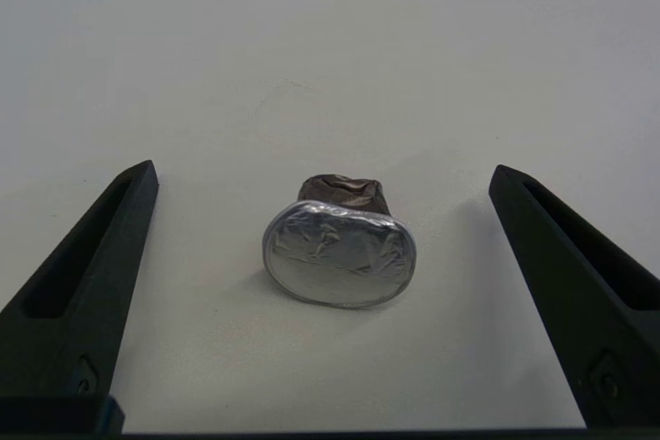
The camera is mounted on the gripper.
Query: Tell me the distance from the viewpoint to the coffee capsule at pixel (x=339, y=251). A rough figure will do.
Result: It's about 0.10 meters away.
Query: is the coffee capsule at pixel (x=339, y=251) over 0.058 meters wide
Return a boolean.
Result: False
